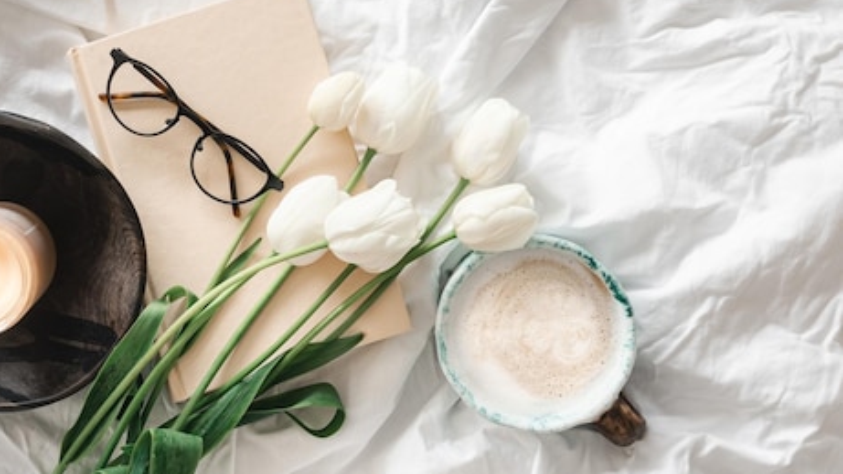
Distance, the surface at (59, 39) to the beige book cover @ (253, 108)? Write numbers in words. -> thirteen centimetres
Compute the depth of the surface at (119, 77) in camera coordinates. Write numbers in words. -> one hundred five centimetres
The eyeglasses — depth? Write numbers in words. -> one hundred six centimetres
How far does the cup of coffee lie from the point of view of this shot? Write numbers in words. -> one hundred three centimetres
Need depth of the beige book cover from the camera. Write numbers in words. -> one hundred six centimetres
